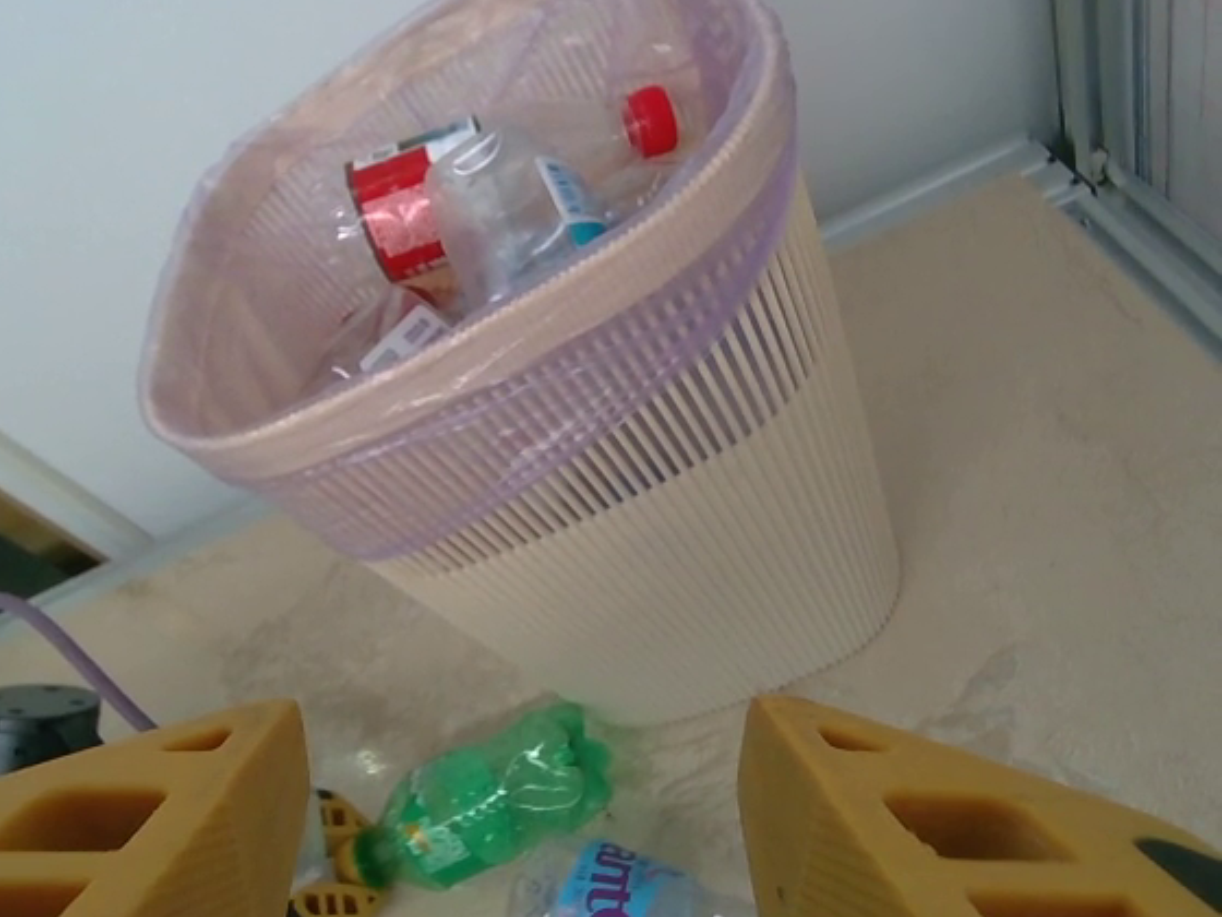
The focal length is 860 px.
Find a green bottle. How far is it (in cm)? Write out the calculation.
Location: (476, 804)
Edge pixels: (445, 753), (498, 863)
Apparent size = √((498 - 445)² + (863 - 753)²) = 122 px
Physical size ≈ 6.0 cm
Distance = focal length · physical size / apparent size = 860 · 6.0 / 122 = 42.3 cm
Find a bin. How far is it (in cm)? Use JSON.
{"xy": [618, 477], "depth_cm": 28.9}
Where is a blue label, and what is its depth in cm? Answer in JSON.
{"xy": [614, 885], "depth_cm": 35.6}
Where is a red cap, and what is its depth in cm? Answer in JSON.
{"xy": [651, 116], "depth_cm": 40.7}
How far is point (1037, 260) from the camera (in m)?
0.524
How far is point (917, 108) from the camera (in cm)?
64.4
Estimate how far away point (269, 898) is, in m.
0.083
